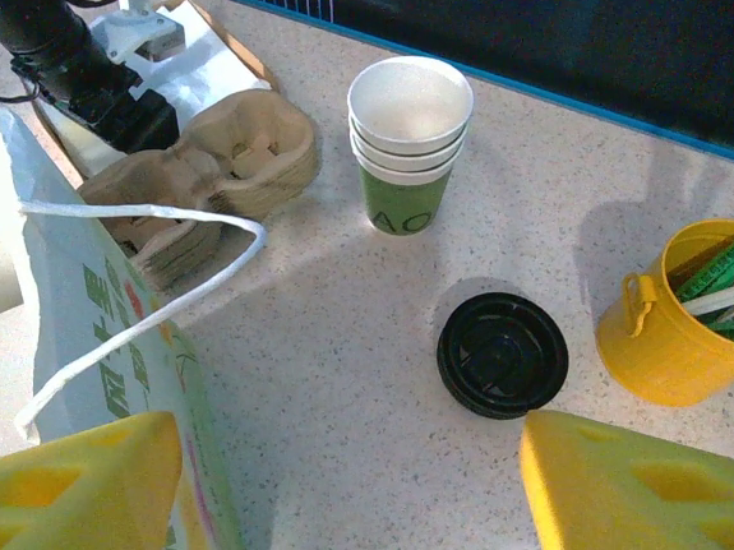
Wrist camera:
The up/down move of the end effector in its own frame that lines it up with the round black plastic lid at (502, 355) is 6.4 inches down.
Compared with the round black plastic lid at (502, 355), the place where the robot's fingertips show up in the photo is lower.
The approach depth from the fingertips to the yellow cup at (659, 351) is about 7.7 inches.
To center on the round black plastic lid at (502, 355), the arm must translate right.
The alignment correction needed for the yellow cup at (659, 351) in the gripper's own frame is 8.1 inches right and 5.1 inches down.
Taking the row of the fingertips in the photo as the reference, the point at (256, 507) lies below it.
